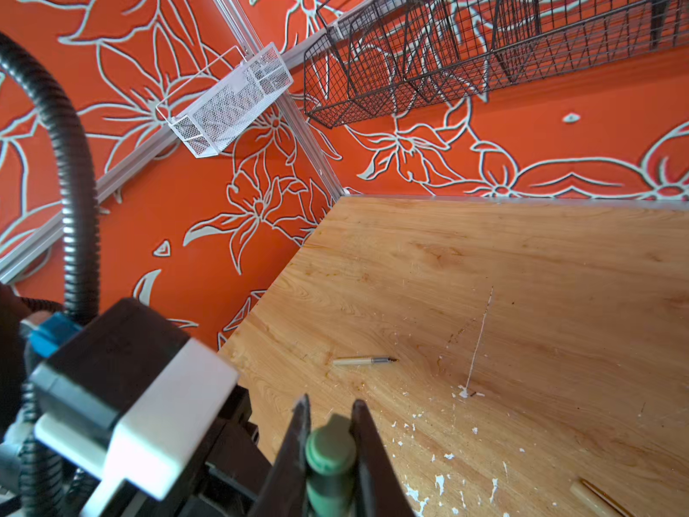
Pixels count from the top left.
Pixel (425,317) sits 0.52 m from the camera.
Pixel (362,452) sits 0.07 m from the camera.
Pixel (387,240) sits 0.70 m from the camera.
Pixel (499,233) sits 0.56 m from the camera.
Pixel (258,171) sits 0.79 m from the camera.
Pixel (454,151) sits 0.62 m from the camera.
